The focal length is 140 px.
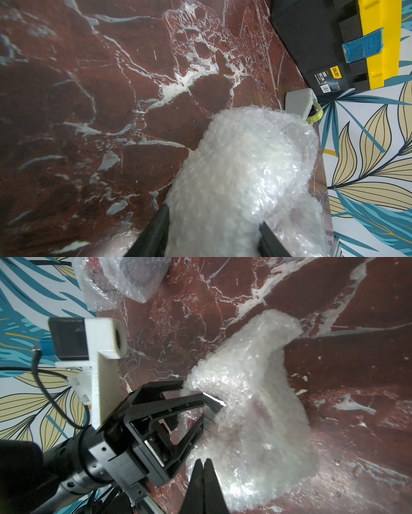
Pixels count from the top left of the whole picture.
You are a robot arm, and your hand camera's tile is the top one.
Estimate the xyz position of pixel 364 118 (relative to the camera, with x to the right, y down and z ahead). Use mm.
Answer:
(517, -29, 466)

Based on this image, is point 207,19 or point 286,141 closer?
point 286,141

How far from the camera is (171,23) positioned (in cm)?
15.1

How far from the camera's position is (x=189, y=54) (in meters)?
0.16

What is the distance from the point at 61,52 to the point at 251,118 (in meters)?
0.14

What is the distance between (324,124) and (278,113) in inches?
22.67

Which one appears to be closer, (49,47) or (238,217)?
(238,217)

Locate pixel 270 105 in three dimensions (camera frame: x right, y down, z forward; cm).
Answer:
(12.7, -4.1, 28.1)

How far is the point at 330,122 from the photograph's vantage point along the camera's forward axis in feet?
1.73

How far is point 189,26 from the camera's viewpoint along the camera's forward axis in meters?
0.17

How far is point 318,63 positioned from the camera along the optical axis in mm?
384

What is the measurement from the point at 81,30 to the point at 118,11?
0.04 metres

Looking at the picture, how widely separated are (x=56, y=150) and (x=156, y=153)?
62 millimetres

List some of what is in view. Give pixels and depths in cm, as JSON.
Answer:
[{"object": "small grey tape dispenser", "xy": [301, 102], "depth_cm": 30.4}]

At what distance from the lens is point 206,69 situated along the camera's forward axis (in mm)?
178

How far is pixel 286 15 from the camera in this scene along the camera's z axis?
30.3 centimetres

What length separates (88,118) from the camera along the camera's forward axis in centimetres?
9.9

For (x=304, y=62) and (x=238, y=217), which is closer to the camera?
(x=238, y=217)
